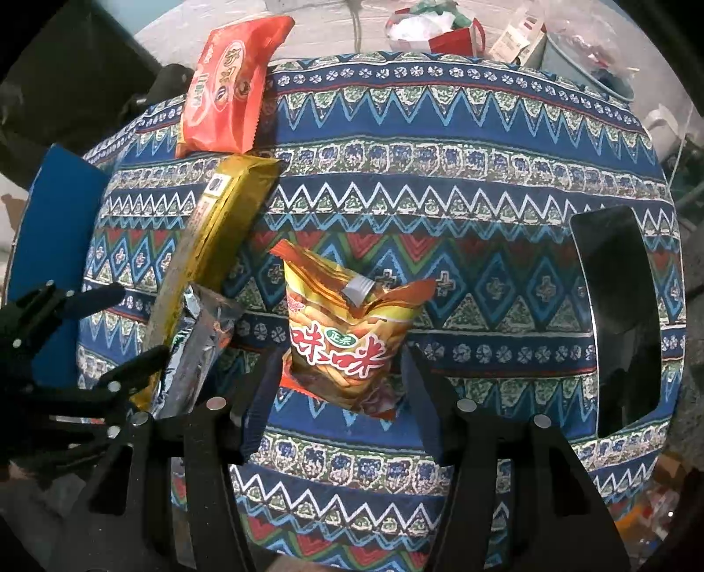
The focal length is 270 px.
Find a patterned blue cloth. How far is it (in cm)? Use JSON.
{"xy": [453, 169], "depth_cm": 16.0}
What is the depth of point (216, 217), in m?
0.161
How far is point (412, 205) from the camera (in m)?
0.165
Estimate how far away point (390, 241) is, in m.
0.166
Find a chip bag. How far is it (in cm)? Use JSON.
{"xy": [348, 324], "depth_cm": 10.4}
